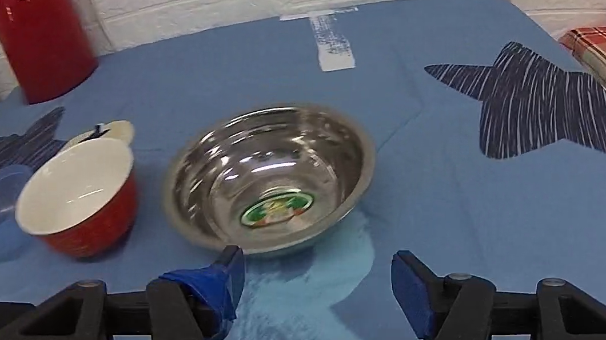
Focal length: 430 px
Q: Determine the physical width of the steel bowl at column 270, row 178.
A: 14.1 centimeters.
Q: please estimate depth for the steel bowl at column 270, row 178
A: 31.8 centimeters.
Q: Need the closer of the red thermos jug at column 31, row 16 and the red bowl at column 79, row 203 to the camera.
A: The red bowl.
